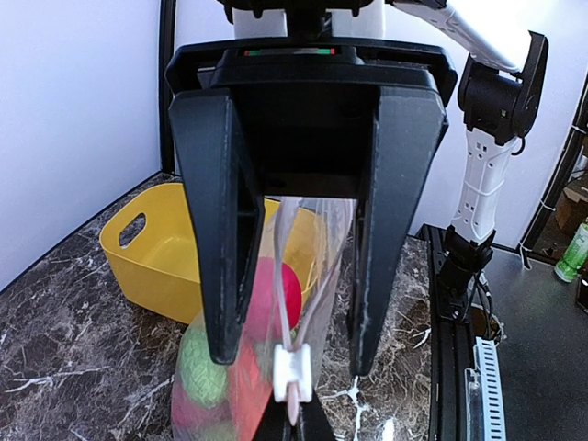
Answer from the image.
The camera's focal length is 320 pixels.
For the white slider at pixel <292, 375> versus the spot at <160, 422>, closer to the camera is the white slider at pixel <292, 375>.
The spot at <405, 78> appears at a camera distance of 82 millimeters.
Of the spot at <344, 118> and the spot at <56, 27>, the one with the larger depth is the spot at <56, 27>.
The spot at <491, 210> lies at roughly 402 millimeters from the camera.
